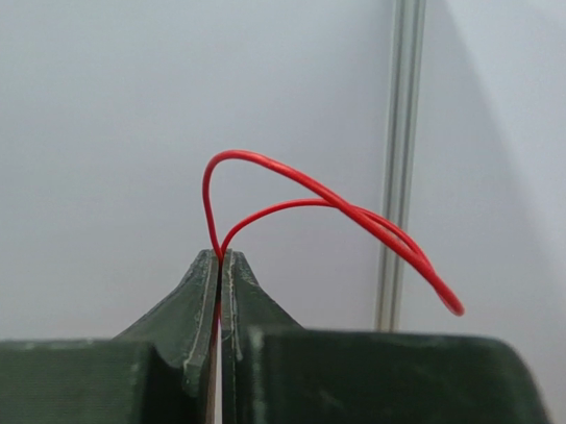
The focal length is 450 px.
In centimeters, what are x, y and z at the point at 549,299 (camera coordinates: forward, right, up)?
(59.6, 32.1, -10.7)

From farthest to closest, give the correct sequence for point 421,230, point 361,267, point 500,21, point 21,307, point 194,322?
point 361,267 → point 421,230 → point 21,307 → point 500,21 → point 194,322

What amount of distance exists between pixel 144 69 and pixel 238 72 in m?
0.138

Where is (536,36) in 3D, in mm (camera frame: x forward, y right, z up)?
(565, 291, 204)

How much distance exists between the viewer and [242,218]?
0.723m

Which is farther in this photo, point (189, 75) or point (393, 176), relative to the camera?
point (393, 176)

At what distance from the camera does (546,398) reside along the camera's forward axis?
0.617m

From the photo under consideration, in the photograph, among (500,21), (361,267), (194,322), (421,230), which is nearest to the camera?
(194,322)

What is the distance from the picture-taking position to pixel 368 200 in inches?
30.72

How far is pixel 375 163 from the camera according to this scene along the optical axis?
2.520 ft

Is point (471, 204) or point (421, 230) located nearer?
point (471, 204)

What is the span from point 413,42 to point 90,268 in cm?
60.6

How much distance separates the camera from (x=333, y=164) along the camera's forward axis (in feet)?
2.443

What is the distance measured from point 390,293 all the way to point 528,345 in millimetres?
245

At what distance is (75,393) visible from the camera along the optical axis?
0.030 metres

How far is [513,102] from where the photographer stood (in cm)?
60.1

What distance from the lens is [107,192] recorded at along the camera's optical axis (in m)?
0.651

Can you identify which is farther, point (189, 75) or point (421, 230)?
point (421, 230)

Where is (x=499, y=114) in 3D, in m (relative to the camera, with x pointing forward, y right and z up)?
(0.620, 0.275, 0.127)

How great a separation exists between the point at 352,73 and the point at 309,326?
0.430 meters

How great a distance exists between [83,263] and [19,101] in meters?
0.257

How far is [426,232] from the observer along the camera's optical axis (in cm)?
76.1

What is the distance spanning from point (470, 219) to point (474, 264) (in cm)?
6.5
